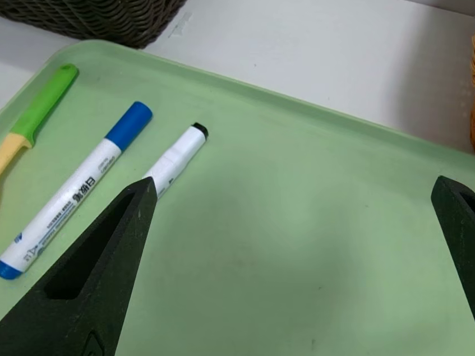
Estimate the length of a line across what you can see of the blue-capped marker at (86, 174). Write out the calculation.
True size ≈ 14.3 cm
Edges: (2, 276), (145, 105)
Apparent size = √((145 - 2)² + (276 - 105)²) = 223 px
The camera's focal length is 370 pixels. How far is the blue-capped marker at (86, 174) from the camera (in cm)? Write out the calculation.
Depth = focal length · true size / apparent size = 370 · 14.3 / 223 = 23.7 cm
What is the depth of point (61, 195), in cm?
23.2
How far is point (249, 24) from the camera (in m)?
0.333
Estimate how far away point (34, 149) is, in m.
0.267
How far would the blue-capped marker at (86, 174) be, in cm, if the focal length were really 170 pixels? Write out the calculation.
Depth = focal length · true size / apparent size = 170 · 14.3 / 223 = 10.9 cm
